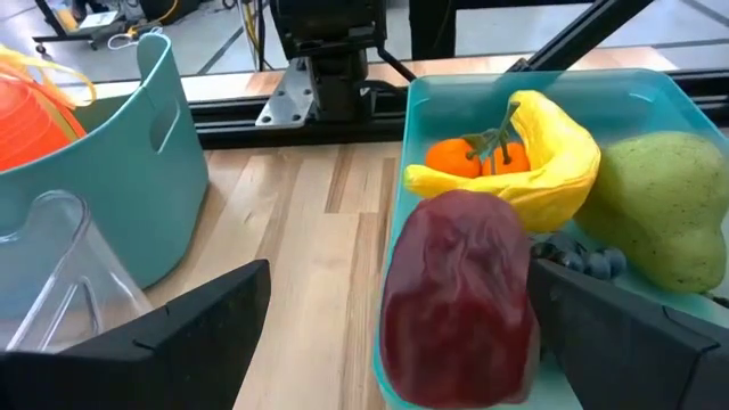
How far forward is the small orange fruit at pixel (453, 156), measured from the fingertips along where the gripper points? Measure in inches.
7.0 inches

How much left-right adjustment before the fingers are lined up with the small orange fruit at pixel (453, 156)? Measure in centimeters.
5.4 centimeters to the right

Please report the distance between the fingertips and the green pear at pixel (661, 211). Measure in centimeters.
16.0 centimeters

